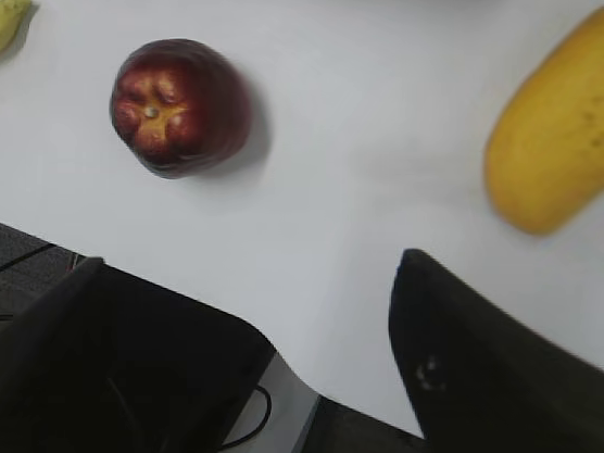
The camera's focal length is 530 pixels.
For the jaws to reach the apple near (x=180, y=112), they need to travel 31 millimetres to the left, 2 millimetres up and 139 millimetres forward.
